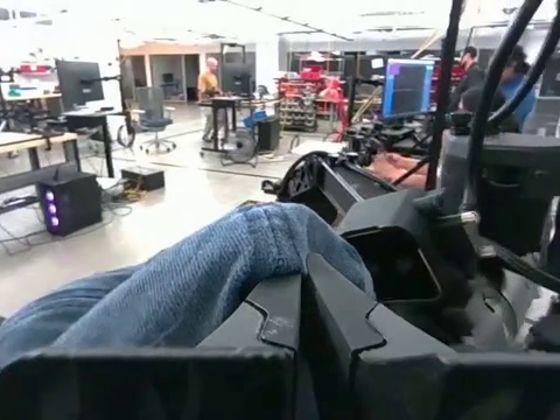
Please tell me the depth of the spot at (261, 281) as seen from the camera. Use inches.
3.4 inches

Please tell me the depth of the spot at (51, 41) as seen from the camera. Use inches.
183.4 inches

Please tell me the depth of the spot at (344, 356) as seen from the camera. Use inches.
2.6 inches

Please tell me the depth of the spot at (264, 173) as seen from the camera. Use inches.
200.9 inches

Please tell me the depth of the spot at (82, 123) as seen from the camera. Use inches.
156.3 inches

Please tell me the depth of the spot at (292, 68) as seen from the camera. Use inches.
218.0 inches

